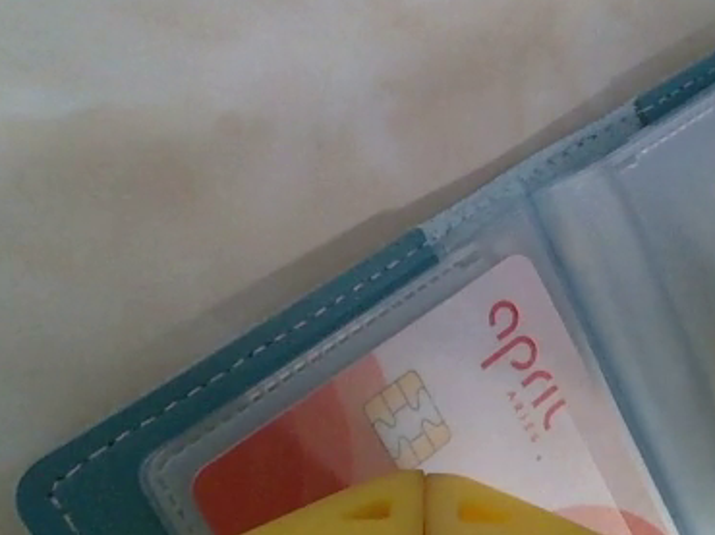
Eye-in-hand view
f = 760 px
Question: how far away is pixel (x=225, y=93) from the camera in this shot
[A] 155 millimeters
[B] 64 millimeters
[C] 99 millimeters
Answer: [C]

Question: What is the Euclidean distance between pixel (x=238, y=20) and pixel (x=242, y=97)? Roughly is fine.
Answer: 10 millimeters

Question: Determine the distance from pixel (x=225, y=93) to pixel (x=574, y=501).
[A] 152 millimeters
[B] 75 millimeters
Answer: [B]

